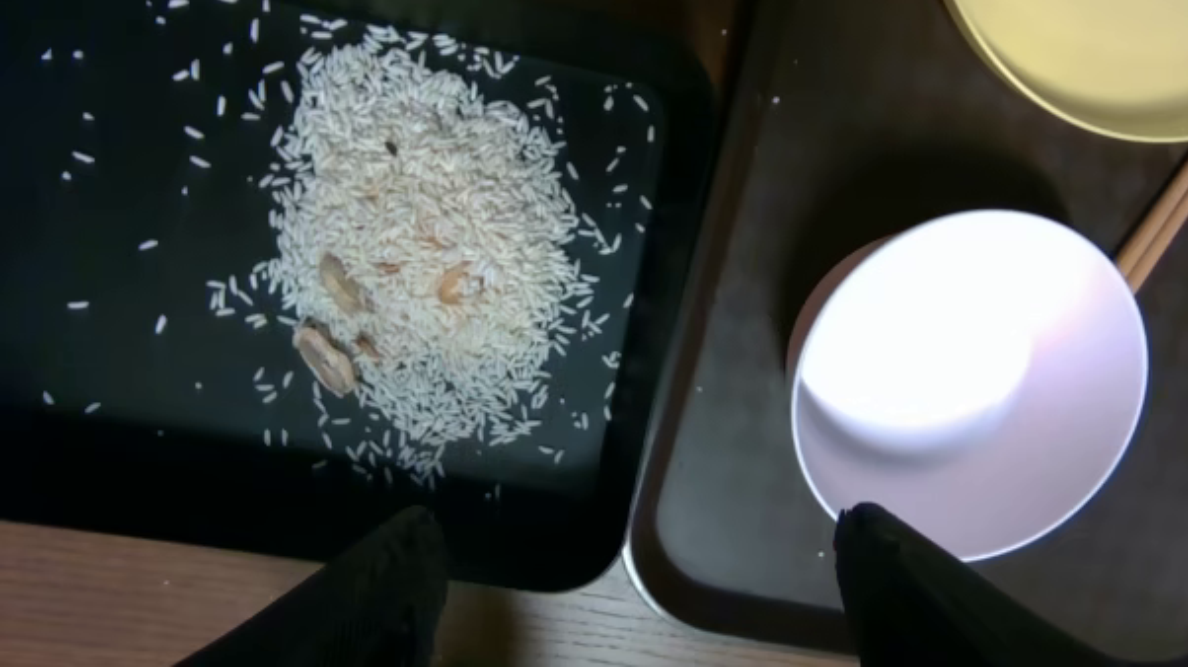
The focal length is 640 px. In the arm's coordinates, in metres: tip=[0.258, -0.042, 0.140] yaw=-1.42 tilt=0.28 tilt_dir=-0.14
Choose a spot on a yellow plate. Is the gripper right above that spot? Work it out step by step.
Yellow plate: at (1119, 36)
Going straight down, the gripper lands at: (601, 329)
Offset right in the picture ≈ 0.187 m
Offset up in the picture ≈ 0.109 m
Picture right, in the arm's axes = (cos(yaw), sin(yaw)) = (cos(-1.42), sin(-1.42)) = (0.150, -0.989)
Picture up, in the arm's axes = (-sin(yaw), cos(yaw)) = (0.989, 0.150)
Move = offset right × picture right + offset up × picture up = 0.187 × (0.150, -0.989) + 0.109 × (0.989, 0.150) = (0.136, -0.169) m
Goal = tip + move = (0.258, -0.042) + (0.136, -0.169) = (0.394, -0.211) m
Length of the move = √(0.136² + (-0.169)²) = 0.217 m
Lined up (within 0.02 m)? 0.217 ≥ 0.02, so no
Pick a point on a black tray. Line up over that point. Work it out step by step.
Black tray: at (154, 468)
Going straight down, the gripper lands at: (601, 329)
Offset right in the picture ≈ -0.166 m
Offset up in the picture ≈ -0.053 m
Picture right, in the arm's axes = (cos(yaw), sin(yaw)) = (cos(-1.42), sin(-1.42)) = (0.150, -0.989)
Picture up, in the arm's axes = (-sin(yaw), cos(yaw)) = (0.989, 0.150)
Move = offset right × picture right + offset up × picture up = -0.166 × (0.150, -0.989) + (-0.053) × (0.989, 0.150) = (-0.077, 0.156) m
Goal = tip + move = (0.258, -0.042) + (-0.077, 0.156) = (0.181, 0.114) m
Length of the move = √((-0.077)² + 0.156²) = 0.174 m
Lined up to begin with (within 0.02 m)? 0.174 ≥ 0.02, so no
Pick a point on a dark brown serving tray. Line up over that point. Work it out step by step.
Dark brown serving tray: at (883, 137)
Going straight down, the gripper lands at: (601, 329)
Offset right in the picture ≈ 0.102 m
Offset up in the picture ≈ 0.072 m
Picture right, in the arm's axes = (cos(yaw), sin(yaw)) = (cos(-1.42), sin(-1.42)) = (0.150, -0.989)
Picture up, in the arm's axes = (-sin(yaw), cos(yaw)) = (0.989, 0.150)
Move = offset right × picture right + offset up × picture up = 0.102 × (0.150, -0.989) + 0.072 × (0.989, 0.150) = (0.087, -0.090) m
Goal = tip + move = (0.258, -0.042) + (0.087, -0.090) = (0.345, -0.132) m
Length of the move = √(0.087² + (-0.090)²) = 0.125 m
Lined up to begin with (within 0.02 m)? 0.125 ≥ 0.02, so no
